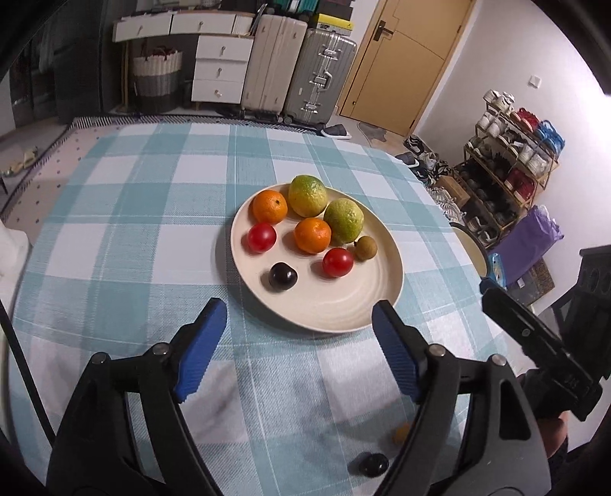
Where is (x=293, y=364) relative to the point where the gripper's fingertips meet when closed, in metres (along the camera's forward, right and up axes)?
(0.086, -0.006, -0.094)

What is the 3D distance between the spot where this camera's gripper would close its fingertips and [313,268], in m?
0.167

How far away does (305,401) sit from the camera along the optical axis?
0.193m

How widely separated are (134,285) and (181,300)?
0.202 feet

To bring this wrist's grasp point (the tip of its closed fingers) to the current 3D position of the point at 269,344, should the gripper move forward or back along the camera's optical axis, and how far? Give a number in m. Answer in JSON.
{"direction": "forward", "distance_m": 0.093}

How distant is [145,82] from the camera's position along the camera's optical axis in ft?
4.060

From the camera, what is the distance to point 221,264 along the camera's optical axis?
0.268 meters

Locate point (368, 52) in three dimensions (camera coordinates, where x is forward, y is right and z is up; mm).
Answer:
(1749, 694, 1900)

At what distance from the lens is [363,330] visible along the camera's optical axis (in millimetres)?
262

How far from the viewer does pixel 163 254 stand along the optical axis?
0.250 m

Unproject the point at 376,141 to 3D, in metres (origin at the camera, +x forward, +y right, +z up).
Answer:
(2.144, 0.775, 0.986)

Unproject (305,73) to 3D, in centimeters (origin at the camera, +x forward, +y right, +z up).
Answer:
(150.0, 4.4, 129.3)

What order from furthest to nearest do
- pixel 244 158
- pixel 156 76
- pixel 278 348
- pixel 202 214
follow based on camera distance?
1. pixel 156 76
2. pixel 244 158
3. pixel 202 214
4. pixel 278 348

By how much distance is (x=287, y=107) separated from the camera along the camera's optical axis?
173.6 centimetres

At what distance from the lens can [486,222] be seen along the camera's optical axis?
4.968 ft

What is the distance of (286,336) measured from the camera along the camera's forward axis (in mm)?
235

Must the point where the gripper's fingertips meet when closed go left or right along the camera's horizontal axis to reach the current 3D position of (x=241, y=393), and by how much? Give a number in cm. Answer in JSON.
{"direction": "left", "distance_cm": 5.6}

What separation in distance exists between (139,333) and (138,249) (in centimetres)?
10.8

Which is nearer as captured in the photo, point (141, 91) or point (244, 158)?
point (244, 158)

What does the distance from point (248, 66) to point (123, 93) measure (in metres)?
1.153

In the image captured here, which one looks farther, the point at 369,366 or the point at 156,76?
the point at 156,76

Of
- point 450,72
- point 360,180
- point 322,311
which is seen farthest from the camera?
point 450,72

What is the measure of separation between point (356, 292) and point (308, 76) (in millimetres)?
1824

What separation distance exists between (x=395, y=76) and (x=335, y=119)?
905 millimetres

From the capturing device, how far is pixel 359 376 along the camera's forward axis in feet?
0.729

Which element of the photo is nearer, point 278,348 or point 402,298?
point 278,348

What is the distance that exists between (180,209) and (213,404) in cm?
25.2
